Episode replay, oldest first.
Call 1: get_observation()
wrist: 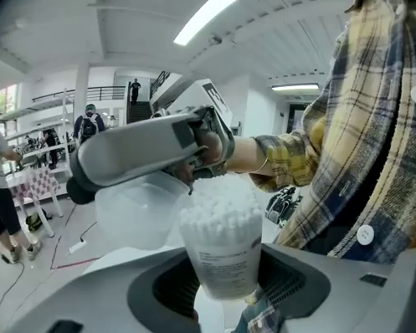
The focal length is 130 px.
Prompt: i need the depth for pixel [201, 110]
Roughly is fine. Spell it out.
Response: Twelve centimetres

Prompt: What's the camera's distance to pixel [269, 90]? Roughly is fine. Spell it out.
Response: Three hundred thirty-seven centimetres

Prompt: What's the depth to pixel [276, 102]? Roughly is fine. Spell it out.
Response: Three hundred sixty-eight centimetres

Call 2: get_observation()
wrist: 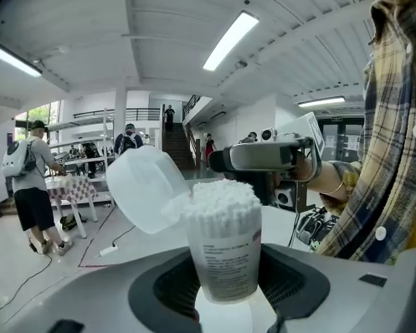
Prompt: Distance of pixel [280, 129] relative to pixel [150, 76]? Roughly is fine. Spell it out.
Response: Three hundred fifty-four centimetres

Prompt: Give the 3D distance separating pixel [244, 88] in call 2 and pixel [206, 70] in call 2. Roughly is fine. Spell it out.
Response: One hundred fifteen centimetres

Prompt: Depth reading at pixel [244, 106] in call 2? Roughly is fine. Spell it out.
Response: Four hundred four centimetres

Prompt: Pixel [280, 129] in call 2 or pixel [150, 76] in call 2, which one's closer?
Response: Pixel [280, 129] in call 2

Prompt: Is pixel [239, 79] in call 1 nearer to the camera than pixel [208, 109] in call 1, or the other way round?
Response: Pixel [208, 109] in call 1

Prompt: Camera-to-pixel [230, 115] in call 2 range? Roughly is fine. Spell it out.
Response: Four hundred eighty centimetres

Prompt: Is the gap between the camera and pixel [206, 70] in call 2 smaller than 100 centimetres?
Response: No

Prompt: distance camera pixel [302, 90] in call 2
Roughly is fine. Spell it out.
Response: Two hundred fifty-two centimetres

